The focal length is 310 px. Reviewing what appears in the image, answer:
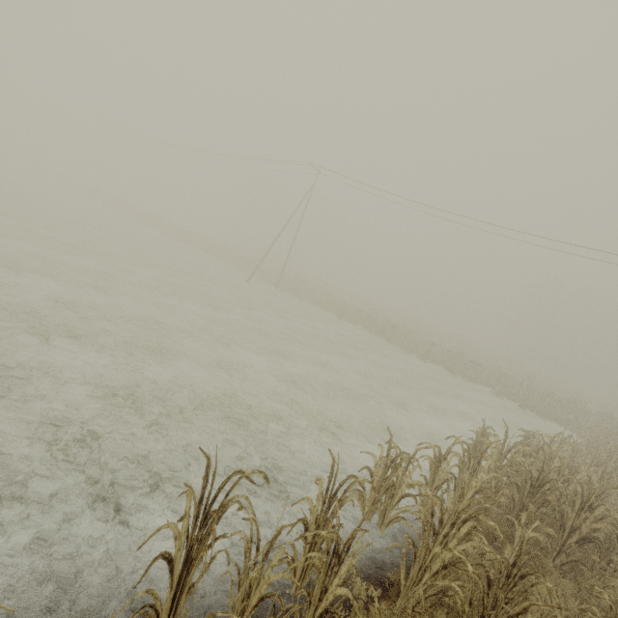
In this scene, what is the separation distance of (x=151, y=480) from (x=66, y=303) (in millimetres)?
7831

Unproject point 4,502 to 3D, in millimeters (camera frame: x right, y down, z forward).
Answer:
(-3691, 2346, 3744)

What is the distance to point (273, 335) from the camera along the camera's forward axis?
653 inches

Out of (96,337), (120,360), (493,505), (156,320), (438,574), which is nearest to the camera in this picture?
(438,574)

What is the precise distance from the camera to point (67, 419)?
5.39 metres

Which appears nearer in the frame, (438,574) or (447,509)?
(438,574)

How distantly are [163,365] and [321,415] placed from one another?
4.83m

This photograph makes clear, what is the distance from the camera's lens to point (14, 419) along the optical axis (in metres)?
4.96

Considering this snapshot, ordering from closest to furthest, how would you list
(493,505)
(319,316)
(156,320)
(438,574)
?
(438,574) → (493,505) → (156,320) → (319,316)

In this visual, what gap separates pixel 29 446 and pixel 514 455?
9.40 m

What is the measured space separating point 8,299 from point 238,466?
27.0 feet

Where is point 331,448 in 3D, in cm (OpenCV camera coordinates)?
(57, 352, 779)

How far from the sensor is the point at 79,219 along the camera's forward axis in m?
28.8

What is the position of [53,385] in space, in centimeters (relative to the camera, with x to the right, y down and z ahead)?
(-502, 151, 608)

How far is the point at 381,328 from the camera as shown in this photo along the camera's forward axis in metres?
27.5

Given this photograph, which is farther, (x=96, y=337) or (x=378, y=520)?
(x=96, y=337)

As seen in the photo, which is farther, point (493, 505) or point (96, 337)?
point (96, 337)

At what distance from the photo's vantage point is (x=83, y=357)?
7406 mm

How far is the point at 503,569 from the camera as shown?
389cm

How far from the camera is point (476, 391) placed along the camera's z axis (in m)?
23.6

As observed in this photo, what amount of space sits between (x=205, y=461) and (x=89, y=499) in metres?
1.87

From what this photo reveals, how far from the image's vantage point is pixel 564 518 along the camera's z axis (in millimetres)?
5949
